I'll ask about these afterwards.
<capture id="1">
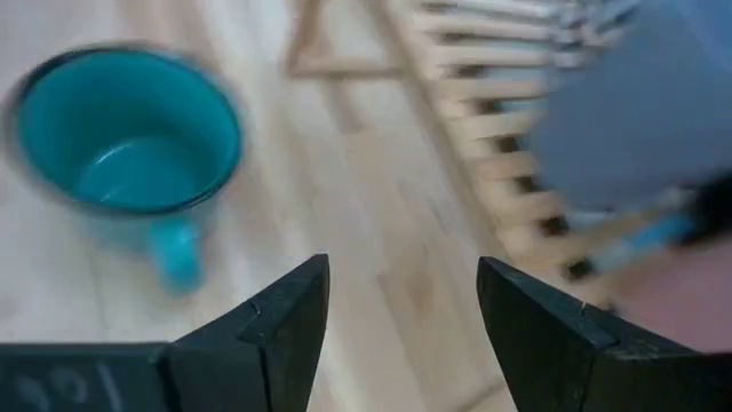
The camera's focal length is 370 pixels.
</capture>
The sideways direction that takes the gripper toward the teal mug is left.
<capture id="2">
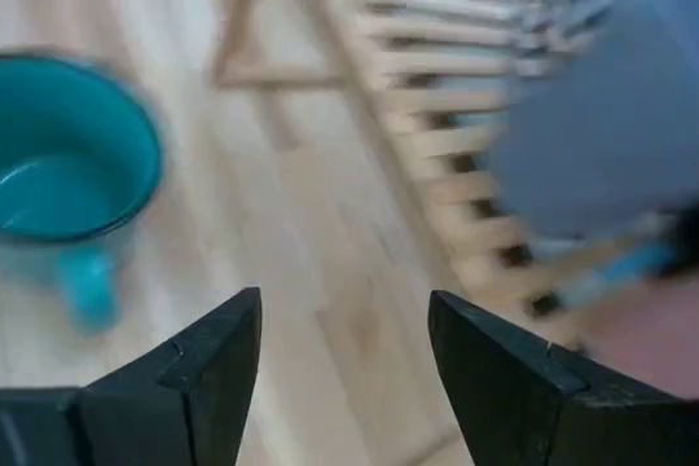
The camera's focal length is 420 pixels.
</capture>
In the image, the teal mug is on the left.
